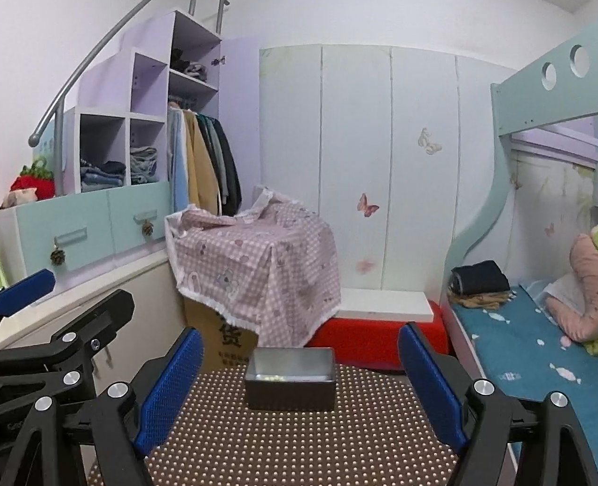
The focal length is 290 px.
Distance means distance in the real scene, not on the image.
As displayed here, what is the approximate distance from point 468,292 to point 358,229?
71.6 centimetres

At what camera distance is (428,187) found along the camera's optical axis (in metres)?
1.508

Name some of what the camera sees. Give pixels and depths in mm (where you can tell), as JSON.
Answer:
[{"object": "pale bead bracelet", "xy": [272, 379]}, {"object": "brown dotted cloth", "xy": [298, 474], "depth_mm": 291}]

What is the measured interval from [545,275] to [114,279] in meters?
2.284

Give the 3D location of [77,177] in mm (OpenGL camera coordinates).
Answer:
(-717, 224, -727)

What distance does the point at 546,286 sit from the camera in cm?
126.2

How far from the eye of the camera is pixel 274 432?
1.215 feet

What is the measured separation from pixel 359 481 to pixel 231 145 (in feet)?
5.503

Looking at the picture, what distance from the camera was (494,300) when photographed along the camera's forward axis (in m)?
1.247

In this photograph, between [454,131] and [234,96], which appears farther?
[234,96]

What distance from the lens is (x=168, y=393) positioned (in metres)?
0.083

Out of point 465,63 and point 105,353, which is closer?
point 105,353

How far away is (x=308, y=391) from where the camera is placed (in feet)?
1.323

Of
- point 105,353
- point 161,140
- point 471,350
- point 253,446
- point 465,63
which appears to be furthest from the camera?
point 465,63

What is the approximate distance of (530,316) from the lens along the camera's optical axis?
1111mm

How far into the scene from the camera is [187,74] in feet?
4.261

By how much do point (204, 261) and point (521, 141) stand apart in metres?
1.797

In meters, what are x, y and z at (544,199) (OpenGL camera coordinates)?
(1.503, 0.290, -1.298)
